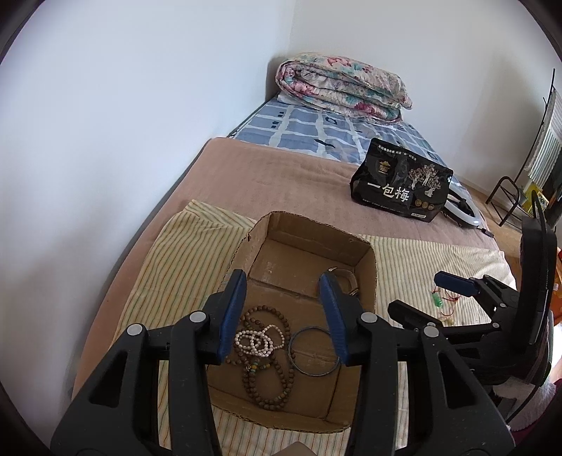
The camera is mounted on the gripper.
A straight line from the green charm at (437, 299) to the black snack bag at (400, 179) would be 26.5 cm long.
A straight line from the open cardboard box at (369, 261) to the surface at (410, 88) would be 159.3 cm long.
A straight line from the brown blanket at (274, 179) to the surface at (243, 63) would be 47.2 cm long.
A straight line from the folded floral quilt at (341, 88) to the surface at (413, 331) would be 115.6 cm long.
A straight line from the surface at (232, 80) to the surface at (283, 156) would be 31.2 cm long.
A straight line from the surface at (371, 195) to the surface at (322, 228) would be 20.8 cm long.
